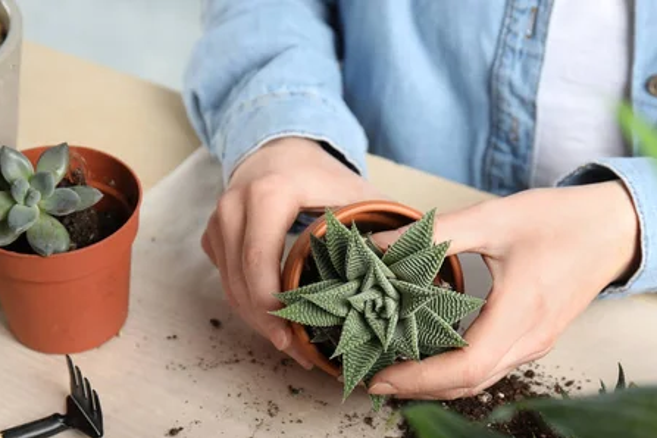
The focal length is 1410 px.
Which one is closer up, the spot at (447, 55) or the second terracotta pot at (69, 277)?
second terracotta pot at (69, 277)

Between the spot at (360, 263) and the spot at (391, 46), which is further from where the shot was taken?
spot at (391, 46)

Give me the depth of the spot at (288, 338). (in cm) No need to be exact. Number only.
74

